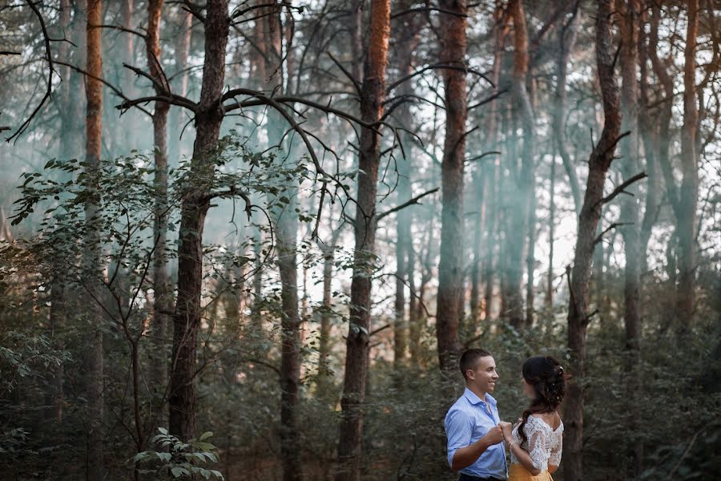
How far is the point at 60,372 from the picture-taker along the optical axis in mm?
8875

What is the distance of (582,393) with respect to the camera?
9320 millimetres

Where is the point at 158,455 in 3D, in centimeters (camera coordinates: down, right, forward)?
(148, -140, 488)

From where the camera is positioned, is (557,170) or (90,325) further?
(557,170)

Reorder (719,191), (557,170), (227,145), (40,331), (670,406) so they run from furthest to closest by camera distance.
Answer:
(557,170) → (719,191) → (670,406) → (40,331) → (227,145)

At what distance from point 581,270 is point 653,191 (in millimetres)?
7225

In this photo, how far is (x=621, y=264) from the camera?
75.1 ft

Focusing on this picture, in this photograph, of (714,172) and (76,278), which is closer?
(76,278)

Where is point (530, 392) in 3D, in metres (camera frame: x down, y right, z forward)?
(0.93, 1.05, 4.35)

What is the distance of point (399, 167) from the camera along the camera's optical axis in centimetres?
2339

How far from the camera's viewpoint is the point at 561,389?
4.33 metres

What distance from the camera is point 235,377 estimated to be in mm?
12453

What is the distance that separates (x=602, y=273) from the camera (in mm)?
19344

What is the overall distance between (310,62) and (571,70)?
30.2 ft

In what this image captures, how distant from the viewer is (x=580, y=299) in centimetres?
957

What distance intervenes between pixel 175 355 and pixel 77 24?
9005mm

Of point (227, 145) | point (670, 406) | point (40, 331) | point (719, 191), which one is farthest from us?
point (719, 191)

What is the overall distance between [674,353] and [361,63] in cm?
871

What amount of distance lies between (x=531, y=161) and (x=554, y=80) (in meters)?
5.43

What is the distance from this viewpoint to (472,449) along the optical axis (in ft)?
13.9

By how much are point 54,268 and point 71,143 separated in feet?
23.1

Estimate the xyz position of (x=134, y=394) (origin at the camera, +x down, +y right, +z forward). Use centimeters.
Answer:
(131, -192, 602)
